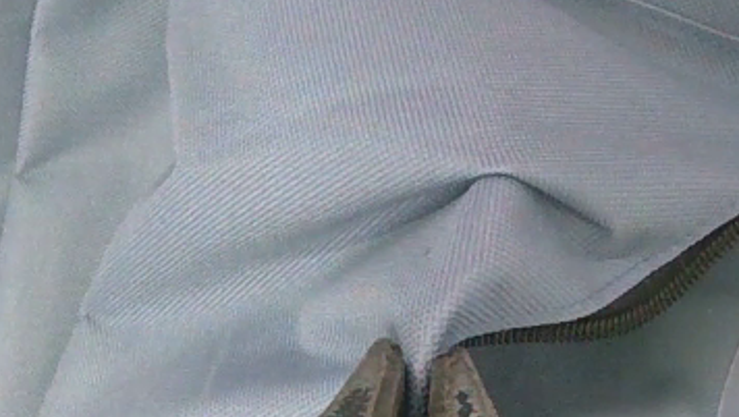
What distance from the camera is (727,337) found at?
21.6 cm

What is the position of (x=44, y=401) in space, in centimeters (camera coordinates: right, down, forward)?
(-8.1, 4.9, 23.1)

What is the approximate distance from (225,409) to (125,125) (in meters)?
0.086

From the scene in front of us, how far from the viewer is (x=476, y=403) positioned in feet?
0.364

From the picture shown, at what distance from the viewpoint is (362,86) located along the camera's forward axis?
17.0 centimetres

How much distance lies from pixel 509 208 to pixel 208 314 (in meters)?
0.070

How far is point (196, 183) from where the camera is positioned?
178 mm

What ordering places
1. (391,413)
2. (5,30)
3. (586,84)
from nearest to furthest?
(391,413), (586,84), (5,30)

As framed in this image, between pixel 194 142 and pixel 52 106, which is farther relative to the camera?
pixel 52 106

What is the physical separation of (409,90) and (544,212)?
3.5 cm

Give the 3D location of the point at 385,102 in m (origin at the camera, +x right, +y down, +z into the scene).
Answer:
(0.003, -0.019, 0.168)

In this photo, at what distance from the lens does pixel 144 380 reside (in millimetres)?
200

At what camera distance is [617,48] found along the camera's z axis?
178 mm

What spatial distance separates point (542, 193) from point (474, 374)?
46 mm

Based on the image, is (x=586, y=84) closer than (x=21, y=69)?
Yes

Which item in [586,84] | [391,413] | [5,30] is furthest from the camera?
[5,30]

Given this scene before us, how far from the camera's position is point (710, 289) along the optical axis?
8.46 inches

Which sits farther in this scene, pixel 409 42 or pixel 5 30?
pixel 5 30

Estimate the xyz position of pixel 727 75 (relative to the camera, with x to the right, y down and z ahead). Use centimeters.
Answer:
(7.3, -2.7, 17.8)

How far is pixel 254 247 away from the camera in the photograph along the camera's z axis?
0.175m

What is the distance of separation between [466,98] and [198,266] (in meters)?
0.063

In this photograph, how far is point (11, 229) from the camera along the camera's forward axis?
0.240m

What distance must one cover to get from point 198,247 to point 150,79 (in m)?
0.066
